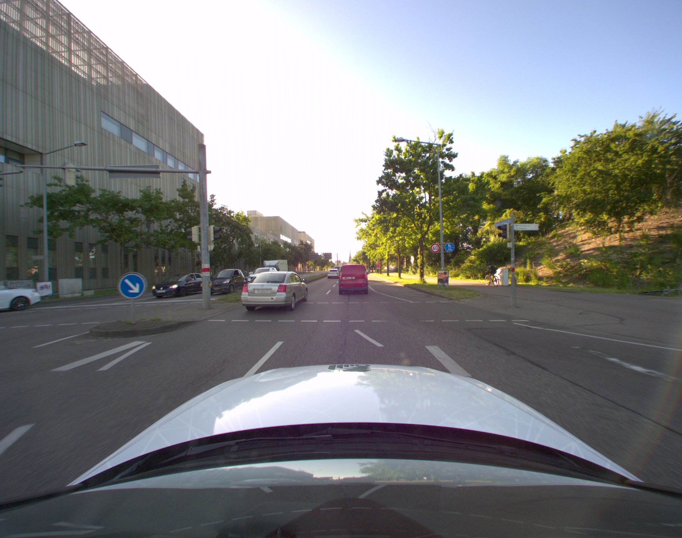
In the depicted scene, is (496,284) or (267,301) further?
(496,284)

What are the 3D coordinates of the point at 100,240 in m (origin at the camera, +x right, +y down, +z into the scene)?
(-26.29, -2.85, 27.37)

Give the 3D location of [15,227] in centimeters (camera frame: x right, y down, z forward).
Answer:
(-2643, -319, 2039)

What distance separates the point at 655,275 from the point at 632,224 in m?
5.50

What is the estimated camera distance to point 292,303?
937 cm

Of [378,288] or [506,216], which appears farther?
[506,216]

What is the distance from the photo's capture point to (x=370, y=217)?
31224mm

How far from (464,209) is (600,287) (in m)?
8.36

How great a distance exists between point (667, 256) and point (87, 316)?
1098 inches

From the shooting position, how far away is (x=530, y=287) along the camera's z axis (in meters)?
15.4

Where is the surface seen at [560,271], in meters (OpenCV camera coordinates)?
(14.52, 0.26, 17.27)

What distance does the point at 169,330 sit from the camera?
6351mm

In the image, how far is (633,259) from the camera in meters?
14.7

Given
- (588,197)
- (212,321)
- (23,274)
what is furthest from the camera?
(23,274)

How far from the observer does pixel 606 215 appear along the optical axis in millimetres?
18016

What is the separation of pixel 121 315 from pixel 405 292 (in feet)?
44.7

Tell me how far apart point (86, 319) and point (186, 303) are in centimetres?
378

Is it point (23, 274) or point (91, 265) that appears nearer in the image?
point (23, 274)

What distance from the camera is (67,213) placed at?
20647 millimetres

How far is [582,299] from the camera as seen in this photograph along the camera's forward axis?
10.7 meters

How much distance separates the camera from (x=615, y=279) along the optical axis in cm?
1411

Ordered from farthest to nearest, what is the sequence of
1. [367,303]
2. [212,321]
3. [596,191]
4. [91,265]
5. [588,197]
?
[91,265]
[588,197]
[596,191]
[367,303]
[212,321]

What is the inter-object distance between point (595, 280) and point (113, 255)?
142 ft
